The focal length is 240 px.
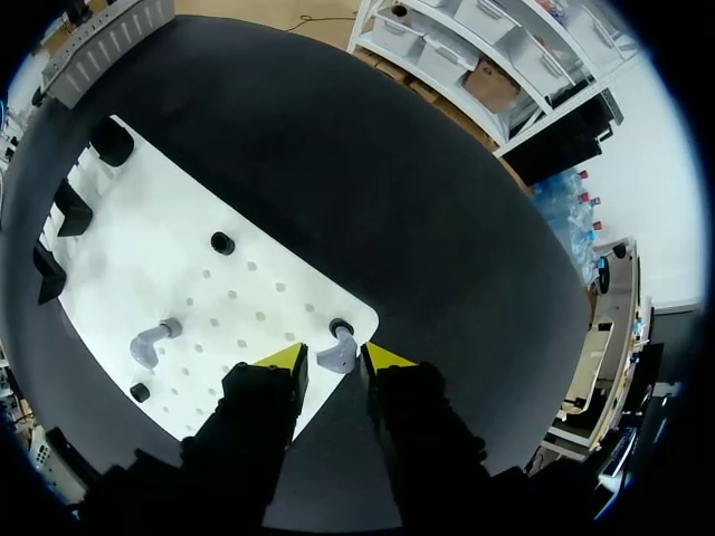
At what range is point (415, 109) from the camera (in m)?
0.170

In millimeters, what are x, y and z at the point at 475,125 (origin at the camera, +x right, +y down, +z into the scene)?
(860, -881, 1178)

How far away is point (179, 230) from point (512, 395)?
1.015ft

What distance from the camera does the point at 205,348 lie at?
11.3cm

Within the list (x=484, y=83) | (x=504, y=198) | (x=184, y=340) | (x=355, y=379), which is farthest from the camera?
(x=484, y=83)

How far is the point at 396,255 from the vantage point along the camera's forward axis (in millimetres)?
148

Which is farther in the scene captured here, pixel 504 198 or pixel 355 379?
pixel 504 198

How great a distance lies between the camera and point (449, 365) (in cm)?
14.7

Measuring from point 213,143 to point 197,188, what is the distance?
3.8cm

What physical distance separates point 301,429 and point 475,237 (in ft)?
0.606

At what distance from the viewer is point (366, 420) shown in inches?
5.17

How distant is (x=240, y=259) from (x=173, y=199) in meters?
0.063

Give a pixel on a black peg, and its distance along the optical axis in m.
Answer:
(223, 243), 0.114 m

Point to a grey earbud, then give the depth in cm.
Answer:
[337,357], 9.2 cm

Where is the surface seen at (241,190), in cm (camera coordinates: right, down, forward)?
(-6.3, -4.4, 13.3)

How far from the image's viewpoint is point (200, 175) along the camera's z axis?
12.8cm

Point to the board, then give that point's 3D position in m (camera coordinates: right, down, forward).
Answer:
(169,269), at (-0.103, 0.005, 0.113)

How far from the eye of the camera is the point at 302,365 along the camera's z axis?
3.45 inches

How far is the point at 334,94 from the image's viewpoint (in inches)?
6.12

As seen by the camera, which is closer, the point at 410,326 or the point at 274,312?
the point at 274,312
